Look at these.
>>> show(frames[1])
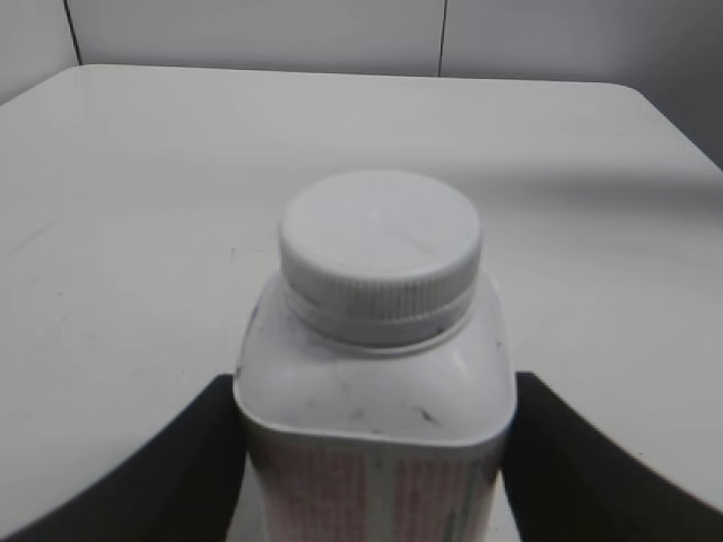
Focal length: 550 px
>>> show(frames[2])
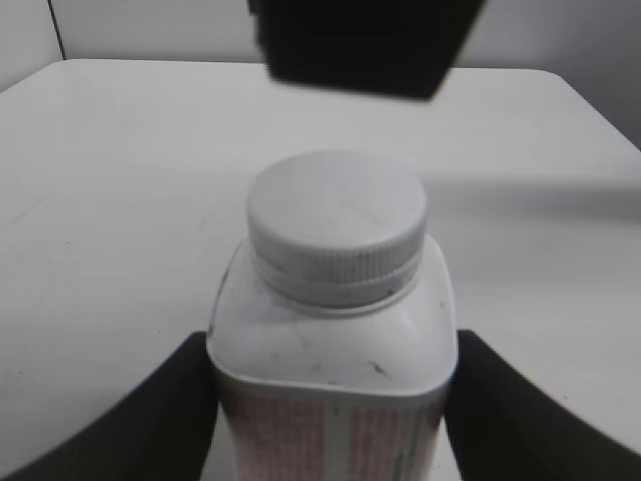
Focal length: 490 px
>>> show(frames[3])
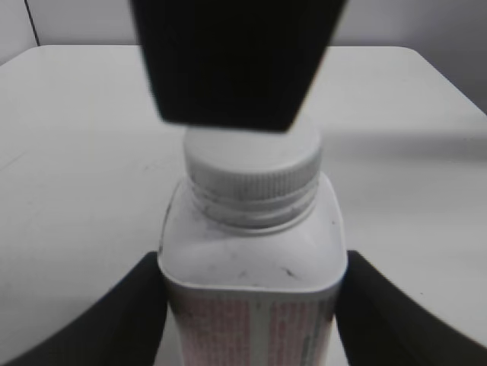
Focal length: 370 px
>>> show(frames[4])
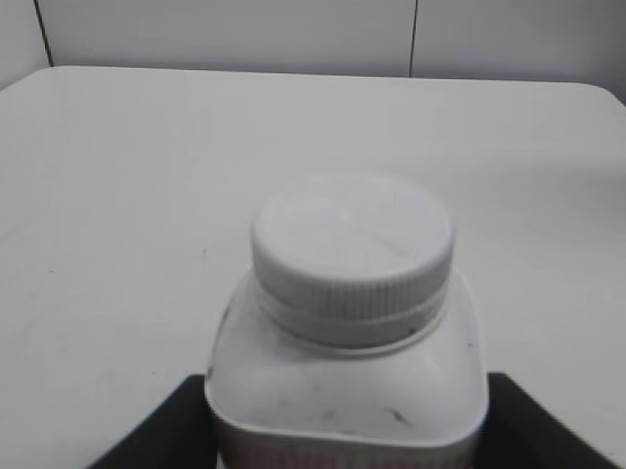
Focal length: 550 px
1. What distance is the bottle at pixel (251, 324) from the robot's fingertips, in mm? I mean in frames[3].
20
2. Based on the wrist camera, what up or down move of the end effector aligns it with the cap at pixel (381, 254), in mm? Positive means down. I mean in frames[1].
-39
